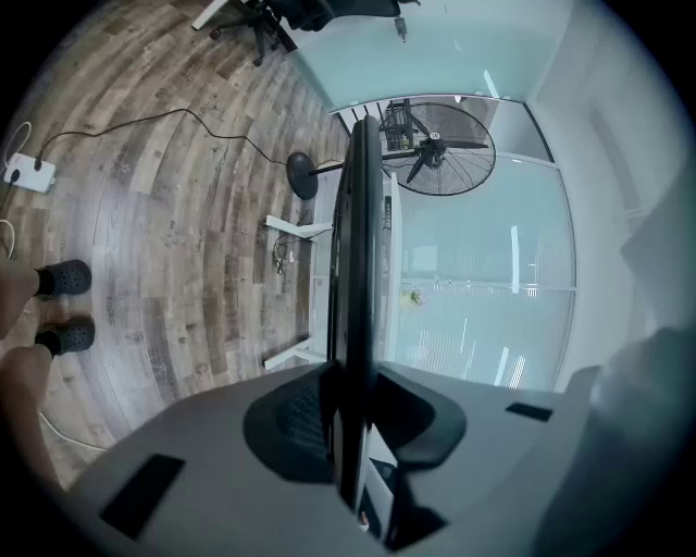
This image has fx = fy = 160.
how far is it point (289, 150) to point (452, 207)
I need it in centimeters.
approx. 121.0 centimeters

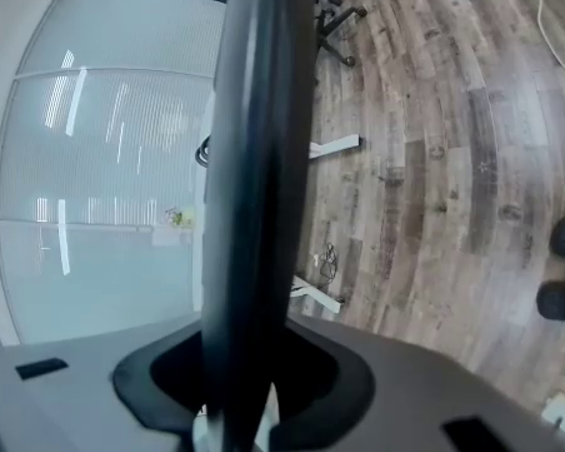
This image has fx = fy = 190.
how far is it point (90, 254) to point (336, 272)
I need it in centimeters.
approx. 141.1 centimeters

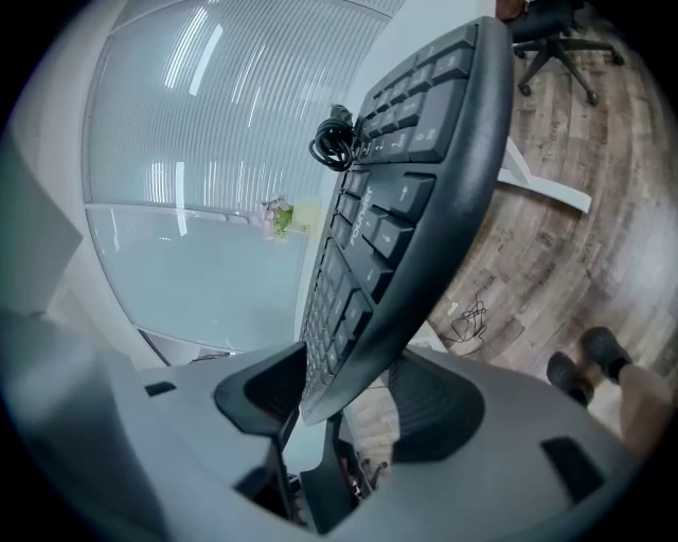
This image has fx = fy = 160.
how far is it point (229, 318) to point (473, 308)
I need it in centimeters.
approx. 129.1 centimeters

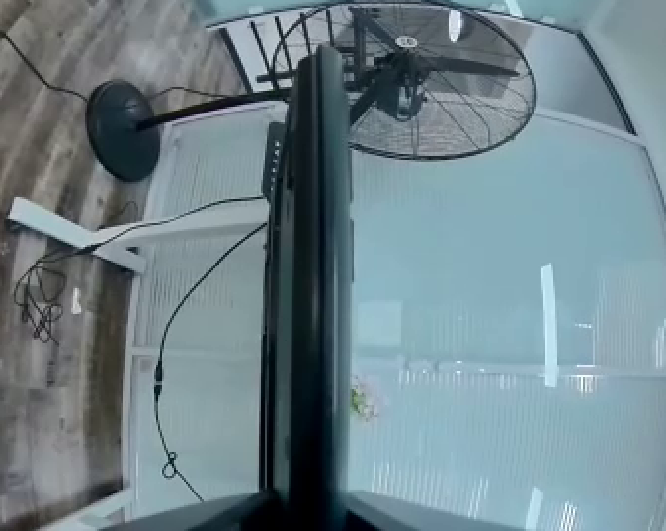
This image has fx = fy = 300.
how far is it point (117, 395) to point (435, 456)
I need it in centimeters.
approx. 106.8 centimeters

